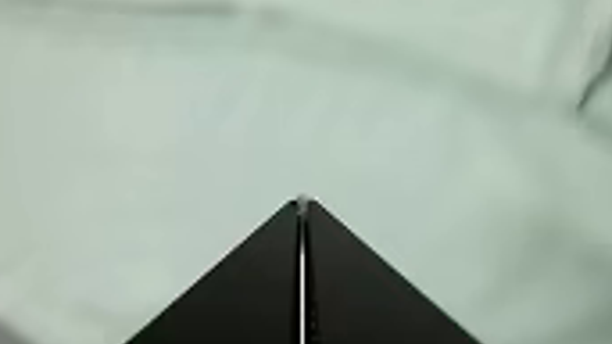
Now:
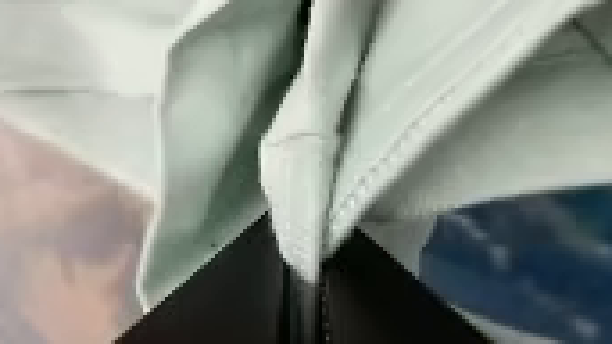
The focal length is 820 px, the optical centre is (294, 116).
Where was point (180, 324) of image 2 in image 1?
on the gripper
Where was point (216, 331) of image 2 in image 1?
on the gripper
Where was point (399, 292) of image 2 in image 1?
on the gripper
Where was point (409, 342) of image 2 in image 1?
on the gripper
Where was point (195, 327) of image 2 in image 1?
on the gripper
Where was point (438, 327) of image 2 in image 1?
on the gripper
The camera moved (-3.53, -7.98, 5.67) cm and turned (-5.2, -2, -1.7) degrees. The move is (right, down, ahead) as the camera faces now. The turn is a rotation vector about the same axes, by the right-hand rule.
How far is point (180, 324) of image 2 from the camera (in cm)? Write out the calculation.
Same point in image 1: it moves with the camera, so can't triangulate
Depth ≈ 11.4 cm
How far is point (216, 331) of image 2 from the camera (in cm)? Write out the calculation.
Same point in image 1: it moves with the camera, so can't triangulate
Depth ≈ 11.2 cm
